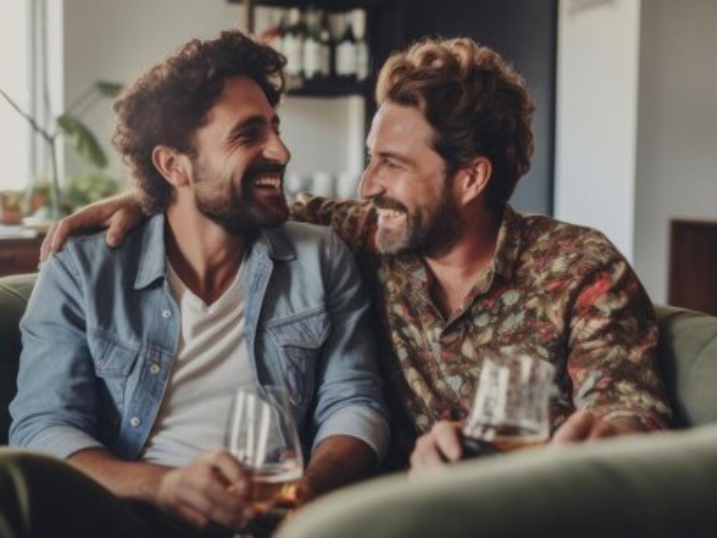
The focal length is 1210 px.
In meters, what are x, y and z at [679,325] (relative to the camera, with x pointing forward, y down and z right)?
(2.08, 0.10, 0.56)

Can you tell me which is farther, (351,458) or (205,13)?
(205,13)

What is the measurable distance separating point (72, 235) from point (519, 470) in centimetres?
148

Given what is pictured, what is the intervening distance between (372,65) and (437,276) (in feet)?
12.2

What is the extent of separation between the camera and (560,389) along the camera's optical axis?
1995mm

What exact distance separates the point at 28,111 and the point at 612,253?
3969 millimetres

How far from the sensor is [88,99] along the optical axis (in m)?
5.36

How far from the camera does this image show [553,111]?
17.2 feet

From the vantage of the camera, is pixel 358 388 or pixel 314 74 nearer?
pixel 358 388

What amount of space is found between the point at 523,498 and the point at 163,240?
1471mm

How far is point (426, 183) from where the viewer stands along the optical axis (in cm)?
217

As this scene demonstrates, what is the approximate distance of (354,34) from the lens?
5838mm

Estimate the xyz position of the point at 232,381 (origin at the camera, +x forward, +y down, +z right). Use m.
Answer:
(2.02, 0.19, -0.21)

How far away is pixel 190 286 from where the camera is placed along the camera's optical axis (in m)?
2.09

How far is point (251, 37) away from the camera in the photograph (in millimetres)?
2274

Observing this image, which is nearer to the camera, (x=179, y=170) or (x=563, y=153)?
(x=179, y=170)

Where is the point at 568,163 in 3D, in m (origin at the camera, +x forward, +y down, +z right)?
(5.21, -0.46, 0.91)

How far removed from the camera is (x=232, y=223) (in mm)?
2106

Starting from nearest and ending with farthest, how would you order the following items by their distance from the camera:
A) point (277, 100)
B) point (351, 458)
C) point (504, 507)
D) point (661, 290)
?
point (504, 507) → point (351, 458) → point (277, 100) → point (661, 290)

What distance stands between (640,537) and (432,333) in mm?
1337

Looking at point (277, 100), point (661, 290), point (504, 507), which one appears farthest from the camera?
point (661, 290)

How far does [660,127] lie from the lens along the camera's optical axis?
500 cm

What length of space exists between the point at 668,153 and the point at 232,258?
3.32 metres
